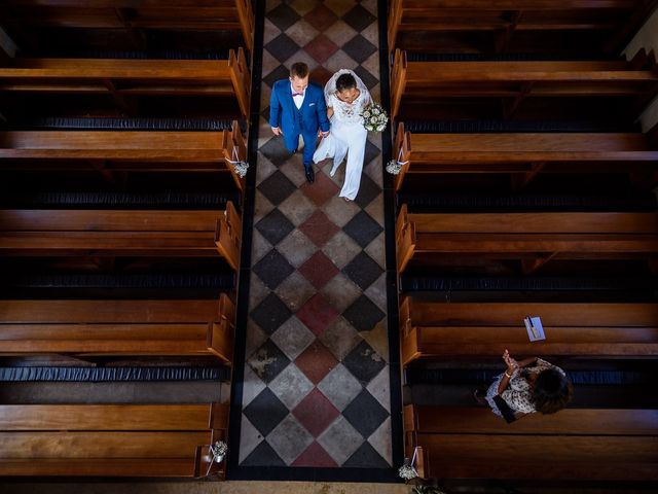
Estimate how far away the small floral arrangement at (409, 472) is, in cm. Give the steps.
Endpoints: (398, 473), (417, 473)
Physical size: about 12.9 cm
Size in the image = 417 - 398 = 19 px
Focal length: about 440 px
Depth = focal length * physical size / size in the image = 440 * 12.9 / 19 = 298.7 cm
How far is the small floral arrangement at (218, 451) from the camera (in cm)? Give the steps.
Endpoints: (218, 440), (218, 463)
Physical size: about 15.4 cm
Size in the image = 463 - 440 = 23 px
Depth = focal length * physical size / size in the image = 440 * 15.4 / 23 = 294.6 cm
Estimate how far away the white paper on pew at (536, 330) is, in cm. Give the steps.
Endpoints: (530, 316), (538, 341)
Physical size: about 17.9 cm
Size in the image = sqrt((538 - 530)^2 + (341 - 316)^2) = 26 px
Depth = focal length * physical size / size in the image = 440 * 17.9 / 26 = 302.9 cm
